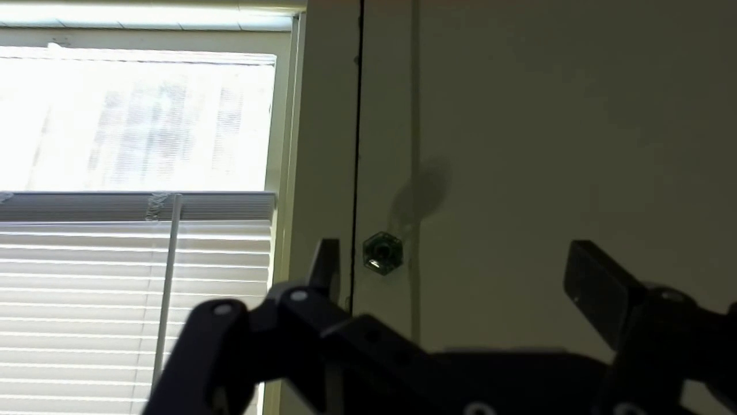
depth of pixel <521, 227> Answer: 12.6 inches
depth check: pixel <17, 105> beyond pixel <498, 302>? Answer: Yes
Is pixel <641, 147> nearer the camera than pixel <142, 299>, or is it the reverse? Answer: Pixel <641, 147>
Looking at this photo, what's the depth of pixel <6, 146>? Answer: 29.1 inches
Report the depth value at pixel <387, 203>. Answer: 12.6 inches
